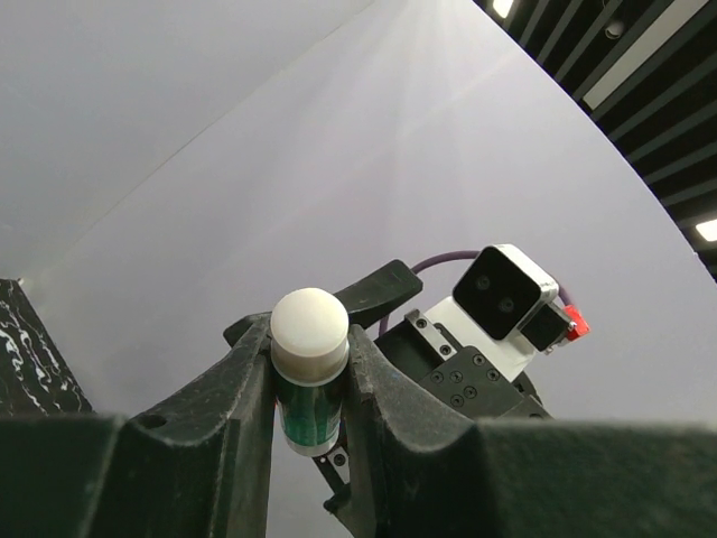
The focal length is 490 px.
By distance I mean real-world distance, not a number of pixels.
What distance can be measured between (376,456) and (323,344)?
0.038 meters

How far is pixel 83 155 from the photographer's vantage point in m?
0.721

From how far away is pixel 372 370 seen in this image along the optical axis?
103 mm

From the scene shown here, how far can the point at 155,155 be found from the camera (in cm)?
85.0

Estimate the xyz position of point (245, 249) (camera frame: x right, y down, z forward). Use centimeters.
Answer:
(-19.9, -3.4, 84.2)

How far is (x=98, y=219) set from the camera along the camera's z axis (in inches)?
34.58

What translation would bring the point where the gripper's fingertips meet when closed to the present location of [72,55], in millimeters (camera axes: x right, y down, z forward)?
(-342, -286, 425)

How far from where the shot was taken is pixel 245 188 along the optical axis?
85.4 centimetres

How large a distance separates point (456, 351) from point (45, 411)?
71.9 centimetres

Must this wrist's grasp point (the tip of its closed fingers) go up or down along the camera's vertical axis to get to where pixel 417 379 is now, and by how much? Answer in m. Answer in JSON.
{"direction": "down", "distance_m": 0.040}

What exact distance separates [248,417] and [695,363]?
863 mm

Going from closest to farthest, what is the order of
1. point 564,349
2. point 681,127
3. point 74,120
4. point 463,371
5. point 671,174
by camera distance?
point 463,371, point 74,120, point 564,349, point 681,127, point 671,174

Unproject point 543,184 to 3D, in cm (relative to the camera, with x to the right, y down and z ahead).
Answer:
(28.7, -13.2, 78.0)

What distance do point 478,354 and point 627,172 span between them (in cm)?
64.2

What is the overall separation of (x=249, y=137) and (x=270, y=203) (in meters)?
0.132

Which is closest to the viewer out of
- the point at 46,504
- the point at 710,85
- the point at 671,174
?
the point at 46,504

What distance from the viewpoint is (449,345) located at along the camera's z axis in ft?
0.877

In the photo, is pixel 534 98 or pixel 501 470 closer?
pixel 501 470

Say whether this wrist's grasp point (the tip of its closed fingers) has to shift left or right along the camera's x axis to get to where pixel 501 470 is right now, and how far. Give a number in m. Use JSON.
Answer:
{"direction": "right", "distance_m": 0.025}

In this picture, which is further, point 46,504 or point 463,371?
point 463,371

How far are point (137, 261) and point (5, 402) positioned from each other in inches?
12.50

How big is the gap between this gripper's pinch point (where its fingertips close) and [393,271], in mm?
134

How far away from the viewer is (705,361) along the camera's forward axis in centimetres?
76.0

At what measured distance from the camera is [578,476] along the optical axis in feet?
0.106

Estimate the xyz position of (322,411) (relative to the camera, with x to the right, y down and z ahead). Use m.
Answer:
(-0.010, 0.037, 0.125)

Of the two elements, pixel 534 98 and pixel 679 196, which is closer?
pixel 534 98

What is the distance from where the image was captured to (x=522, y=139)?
0.790 m
